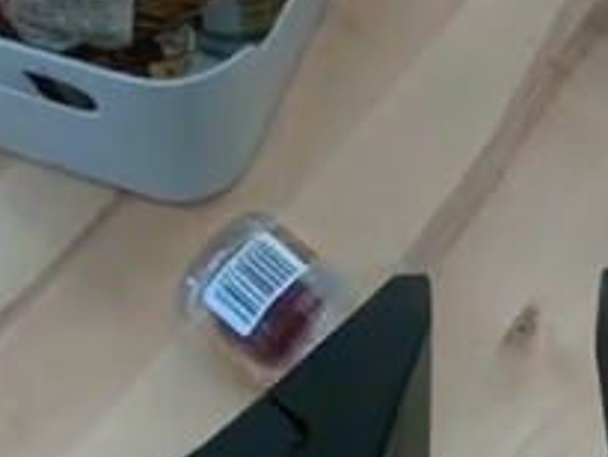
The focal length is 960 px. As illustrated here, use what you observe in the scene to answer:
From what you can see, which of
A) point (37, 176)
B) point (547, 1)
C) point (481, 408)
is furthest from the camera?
point (547, 1)

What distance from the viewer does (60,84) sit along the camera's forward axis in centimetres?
29.3

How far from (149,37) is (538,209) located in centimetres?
14.8

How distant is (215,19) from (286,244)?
10.2 centimetres

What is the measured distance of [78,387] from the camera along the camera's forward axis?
315mm

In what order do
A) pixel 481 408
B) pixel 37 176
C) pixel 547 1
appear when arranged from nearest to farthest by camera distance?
1. pixel 481 408
2. pixel 37 176
3. pixel 547 1

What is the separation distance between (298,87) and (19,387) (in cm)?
14.4

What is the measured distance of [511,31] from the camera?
38.3 cm

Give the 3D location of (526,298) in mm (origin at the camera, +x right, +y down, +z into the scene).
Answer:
(77, 24, 327)

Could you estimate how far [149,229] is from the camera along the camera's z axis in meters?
0.340

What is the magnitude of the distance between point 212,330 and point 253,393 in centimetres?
2.8

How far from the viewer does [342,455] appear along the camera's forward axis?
0.067 m

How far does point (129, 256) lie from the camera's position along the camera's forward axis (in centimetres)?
33.6

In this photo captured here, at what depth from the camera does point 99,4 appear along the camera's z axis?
0.294 m

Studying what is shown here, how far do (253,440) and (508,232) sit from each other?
280 mm

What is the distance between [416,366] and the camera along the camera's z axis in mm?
84

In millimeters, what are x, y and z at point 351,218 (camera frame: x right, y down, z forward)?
(18, -4, 343)

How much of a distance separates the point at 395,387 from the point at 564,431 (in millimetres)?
247

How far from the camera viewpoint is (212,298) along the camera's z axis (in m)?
0.290

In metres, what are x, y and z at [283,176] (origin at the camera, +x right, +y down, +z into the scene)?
(-0.006, -0.019, 0.351)

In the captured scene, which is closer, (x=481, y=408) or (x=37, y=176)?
(x=481, y=408)

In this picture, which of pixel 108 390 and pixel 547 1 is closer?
pixel 108 390
